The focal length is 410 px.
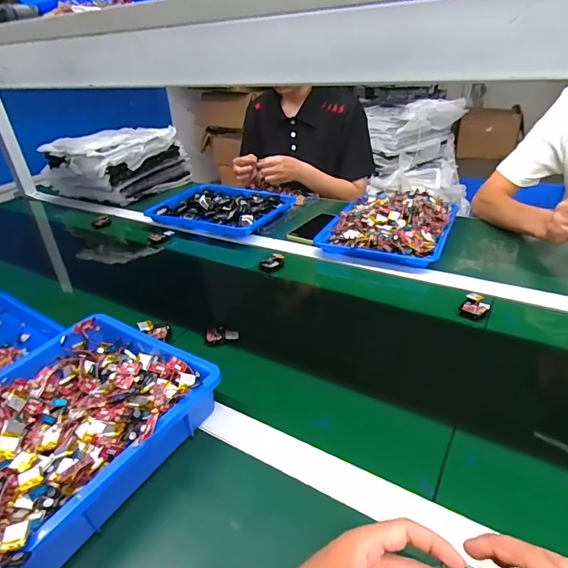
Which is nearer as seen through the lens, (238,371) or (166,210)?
(238,371)

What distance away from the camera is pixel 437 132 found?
1.52 metres

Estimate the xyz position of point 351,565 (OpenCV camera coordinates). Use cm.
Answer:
(4.7, 19.7, 28.4)

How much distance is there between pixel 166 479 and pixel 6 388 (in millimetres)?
212

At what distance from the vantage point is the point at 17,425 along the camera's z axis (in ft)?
1.41

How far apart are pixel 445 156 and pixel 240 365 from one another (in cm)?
139.8

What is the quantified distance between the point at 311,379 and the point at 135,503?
283 millimetres

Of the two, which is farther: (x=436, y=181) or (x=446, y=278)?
(x=436, y=181)

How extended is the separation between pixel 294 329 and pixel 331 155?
0.54 meters

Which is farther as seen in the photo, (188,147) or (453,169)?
(188,147)

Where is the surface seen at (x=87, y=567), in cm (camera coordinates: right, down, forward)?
(-17.5, 25.3, 36.3)

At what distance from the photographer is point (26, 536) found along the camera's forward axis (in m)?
0.32

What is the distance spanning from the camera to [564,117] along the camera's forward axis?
825mm

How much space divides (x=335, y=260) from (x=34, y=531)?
613mm

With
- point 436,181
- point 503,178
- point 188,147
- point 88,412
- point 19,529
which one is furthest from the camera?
point 188,147

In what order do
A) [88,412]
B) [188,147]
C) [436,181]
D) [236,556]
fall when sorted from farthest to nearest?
[188,147] → [436,181] → [88,412] → [236,556]

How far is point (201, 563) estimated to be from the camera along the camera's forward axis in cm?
35.5

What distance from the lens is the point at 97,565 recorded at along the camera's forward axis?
0.36 m

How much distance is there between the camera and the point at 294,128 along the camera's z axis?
44.93 inches

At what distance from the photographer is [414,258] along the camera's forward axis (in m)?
0.75

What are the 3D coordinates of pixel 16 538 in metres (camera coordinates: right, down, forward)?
(-0.205, 0.195, 0.311)

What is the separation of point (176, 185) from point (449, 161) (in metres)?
1.06

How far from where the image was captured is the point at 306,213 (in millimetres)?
1037
